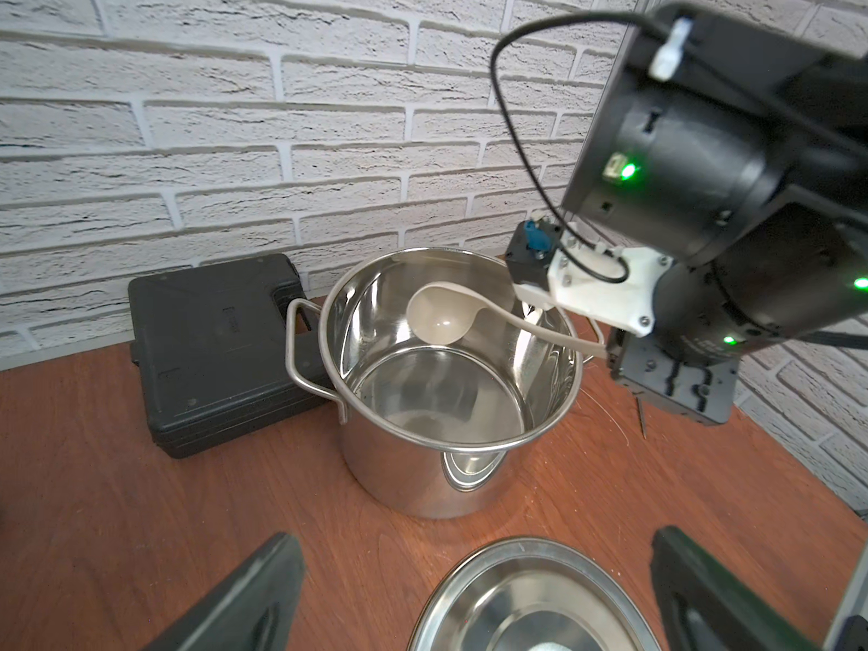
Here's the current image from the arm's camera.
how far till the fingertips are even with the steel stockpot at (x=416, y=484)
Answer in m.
0.187 m

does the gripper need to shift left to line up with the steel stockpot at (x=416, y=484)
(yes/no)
yes

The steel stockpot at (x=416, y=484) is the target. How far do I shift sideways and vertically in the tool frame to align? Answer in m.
0.059 m to the left and 0.187 m down

